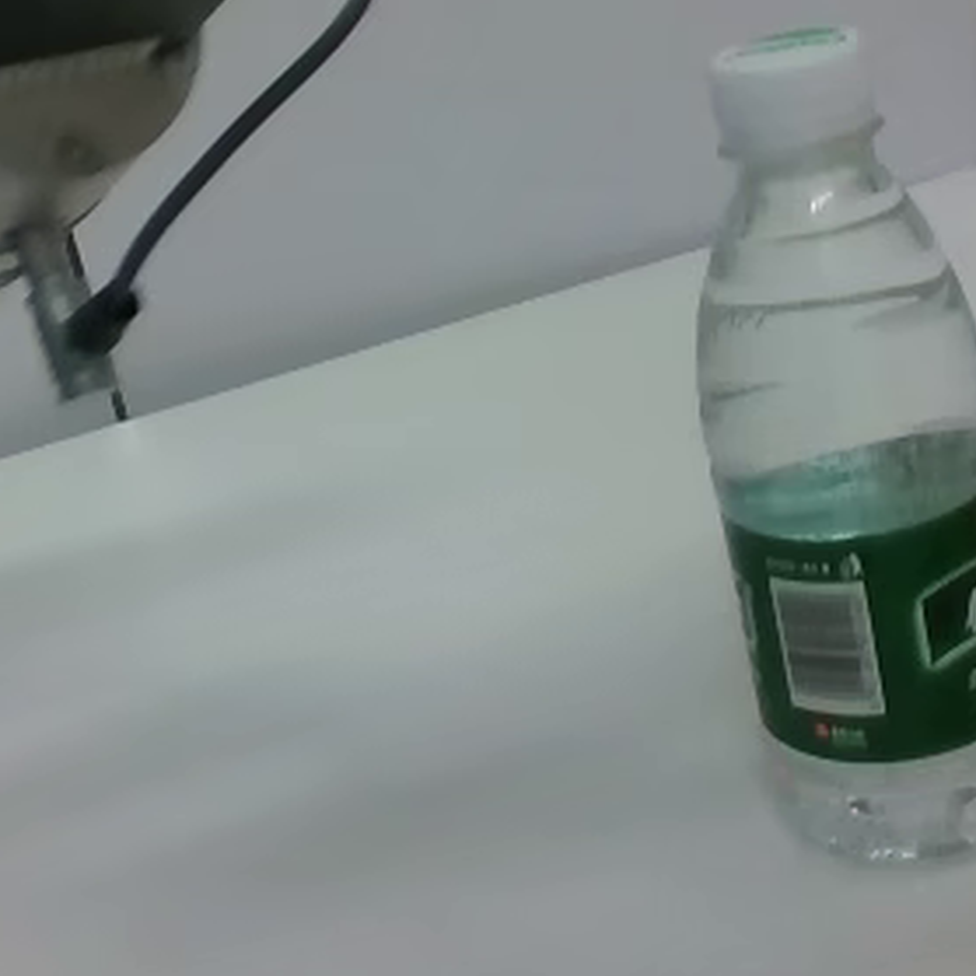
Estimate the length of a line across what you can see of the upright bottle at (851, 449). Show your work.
Physical size ≈ 17.7 cm
Edge pixels: (793, 37), (910, 861)
Size in the image = sqrt((910 - 793)^2 + (861 - 37)^2) = 832 px
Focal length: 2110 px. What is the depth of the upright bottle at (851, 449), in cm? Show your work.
Distance = focal length * physical size / size in the image = 2110 * 17.7 / 832 = 44.9 cm
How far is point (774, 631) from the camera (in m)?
0.447
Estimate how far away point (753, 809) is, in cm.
49.2
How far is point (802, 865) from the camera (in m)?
0.467
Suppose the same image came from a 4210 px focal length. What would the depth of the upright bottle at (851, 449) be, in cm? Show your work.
Distance = focal length * physical size / size in the image = 4210 * 17.7 / 832 = 89.6 cm
